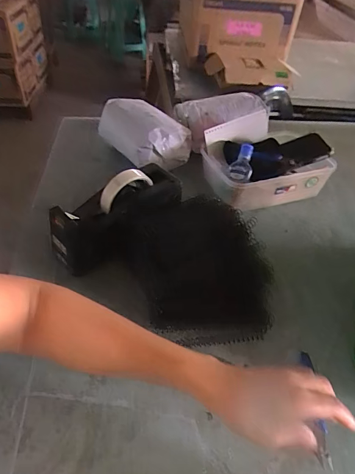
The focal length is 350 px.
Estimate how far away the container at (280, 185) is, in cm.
69.7
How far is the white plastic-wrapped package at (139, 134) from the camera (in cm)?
73.5
